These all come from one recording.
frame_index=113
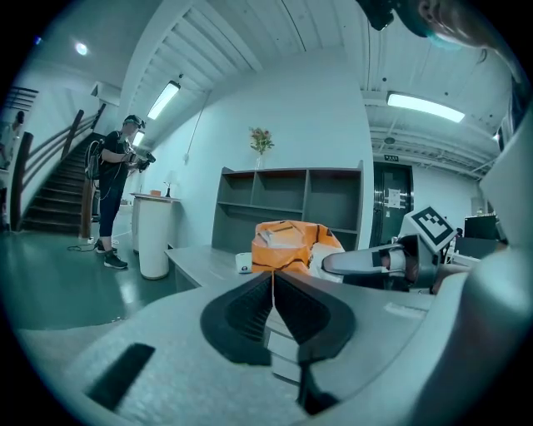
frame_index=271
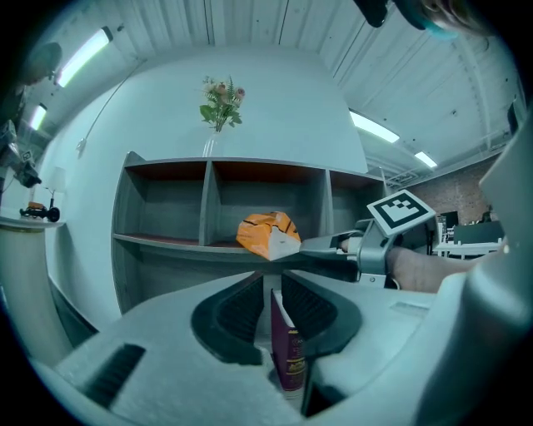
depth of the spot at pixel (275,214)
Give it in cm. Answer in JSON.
{"answer_cm": 28.9}
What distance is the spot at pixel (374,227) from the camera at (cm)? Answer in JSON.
{"answer_cm": 12.4}
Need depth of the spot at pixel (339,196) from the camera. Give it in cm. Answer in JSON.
{"answer_cm": 46.8}
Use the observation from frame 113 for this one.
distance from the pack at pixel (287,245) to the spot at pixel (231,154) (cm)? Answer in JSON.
{"answer_cm": 111.8}
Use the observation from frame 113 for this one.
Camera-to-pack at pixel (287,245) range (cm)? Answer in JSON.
{"answer_cm": 16.0}
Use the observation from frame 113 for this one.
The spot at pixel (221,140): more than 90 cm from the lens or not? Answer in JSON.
{"answer": true}
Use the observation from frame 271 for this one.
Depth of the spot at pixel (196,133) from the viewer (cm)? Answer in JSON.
{"answer_cm": 42.8}
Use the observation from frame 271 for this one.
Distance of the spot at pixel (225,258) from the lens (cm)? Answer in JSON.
{"answer_cm": 37.1}
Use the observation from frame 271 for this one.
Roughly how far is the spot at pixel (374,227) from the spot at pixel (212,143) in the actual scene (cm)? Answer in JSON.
{"answer_cm": 42.9}
